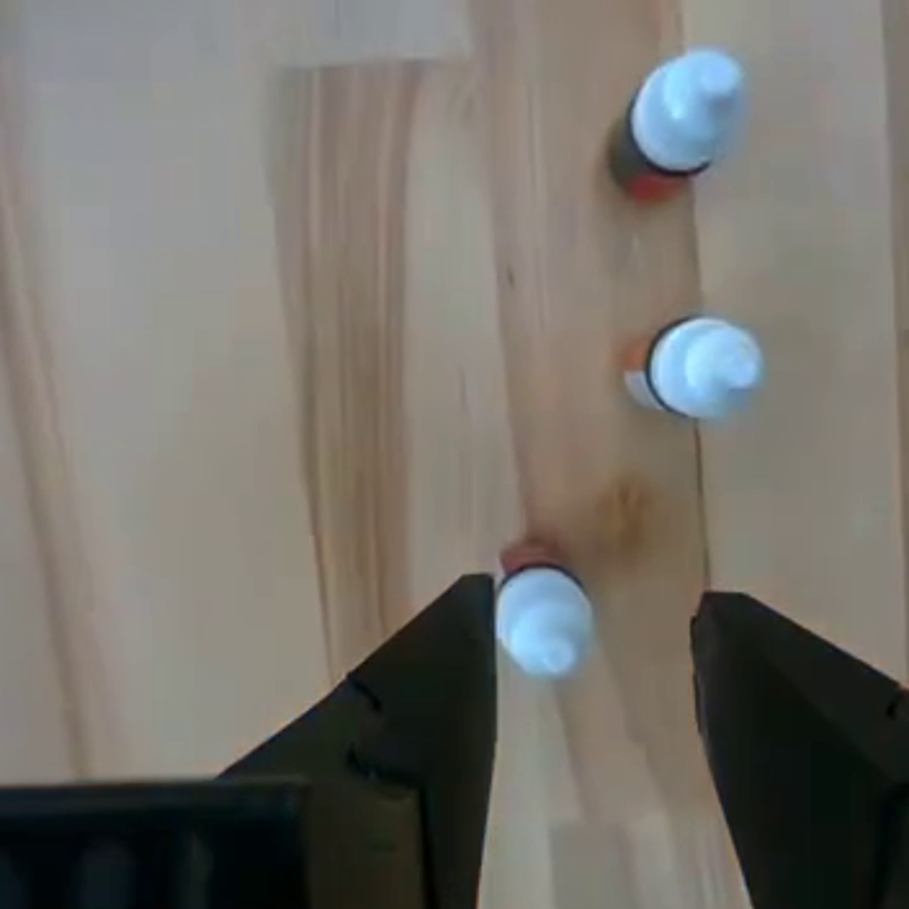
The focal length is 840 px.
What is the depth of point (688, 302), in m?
0.18
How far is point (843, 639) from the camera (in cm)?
19.0
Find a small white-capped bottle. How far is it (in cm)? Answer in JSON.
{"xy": [691, 369], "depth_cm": 13.8}
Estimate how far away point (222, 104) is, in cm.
16.3
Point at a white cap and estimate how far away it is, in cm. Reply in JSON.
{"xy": [542, 609], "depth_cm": 14.0}
